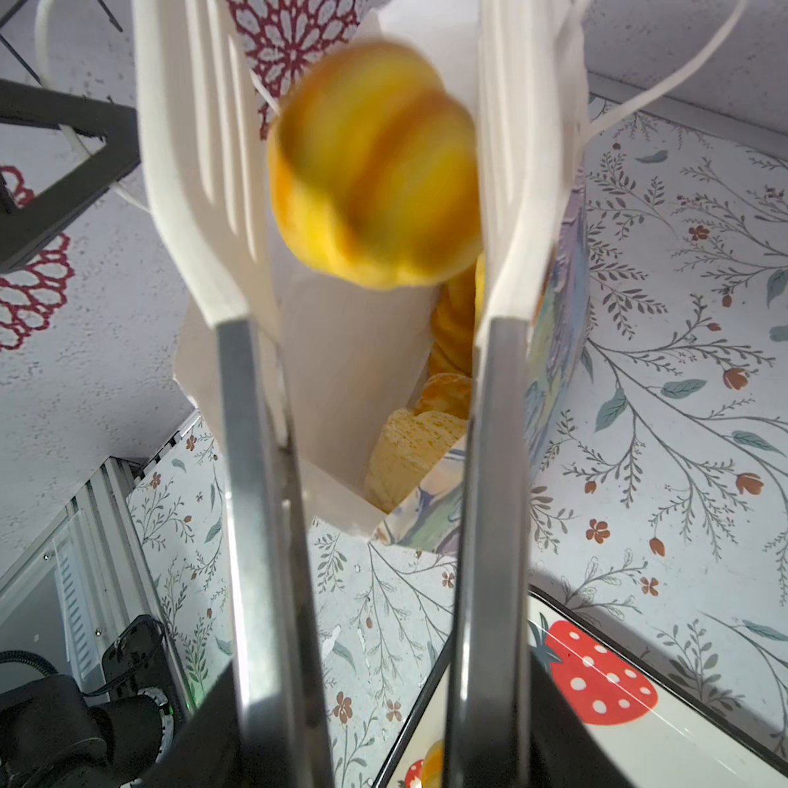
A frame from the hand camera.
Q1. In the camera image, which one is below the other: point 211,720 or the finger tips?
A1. Point 211,720

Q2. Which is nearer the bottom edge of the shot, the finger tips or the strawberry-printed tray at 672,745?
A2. The strawberry-printed tray at 672,745

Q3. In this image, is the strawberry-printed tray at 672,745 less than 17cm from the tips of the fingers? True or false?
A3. False

